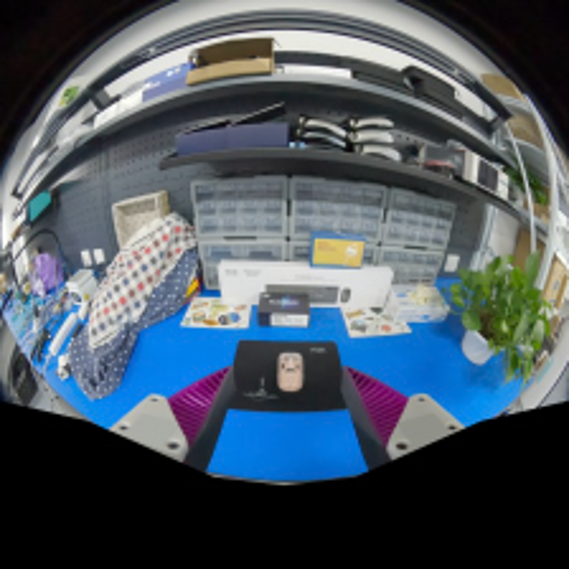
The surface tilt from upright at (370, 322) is 90 deg.
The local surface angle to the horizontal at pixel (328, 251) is 90 deg.
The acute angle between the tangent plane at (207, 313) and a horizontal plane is 1 deg.
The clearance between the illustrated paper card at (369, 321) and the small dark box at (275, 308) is 11.8 cm.
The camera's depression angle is 32 deg.
